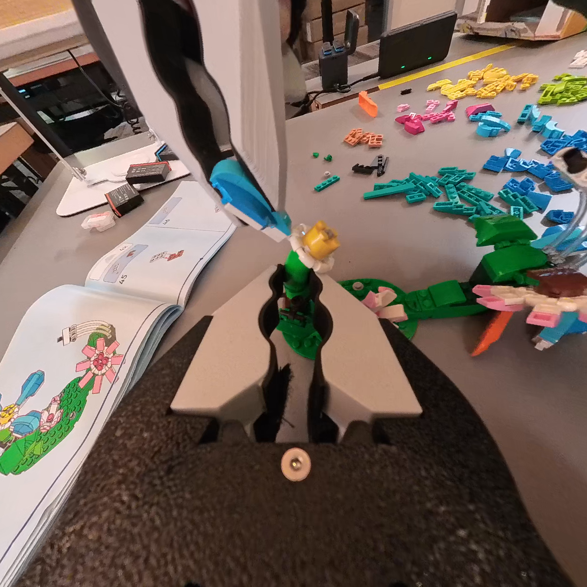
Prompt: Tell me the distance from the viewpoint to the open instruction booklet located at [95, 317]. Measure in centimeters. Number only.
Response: 19.7

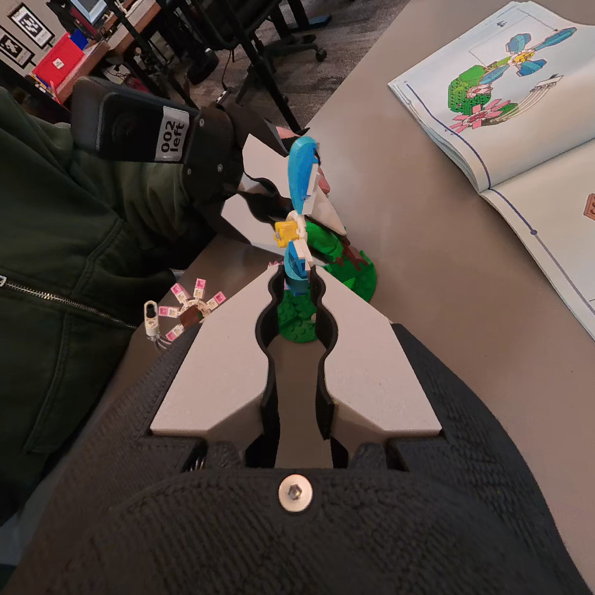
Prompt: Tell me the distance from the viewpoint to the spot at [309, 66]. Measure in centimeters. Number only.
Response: 189.8

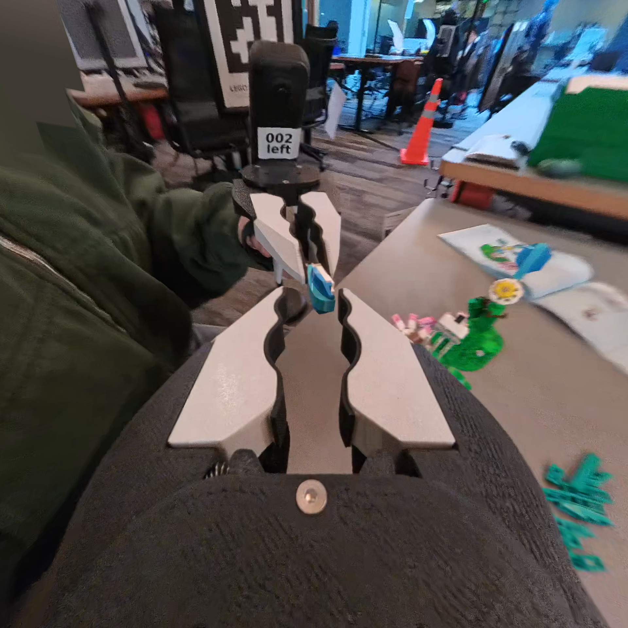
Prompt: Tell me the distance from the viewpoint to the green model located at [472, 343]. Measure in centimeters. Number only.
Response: 31.2

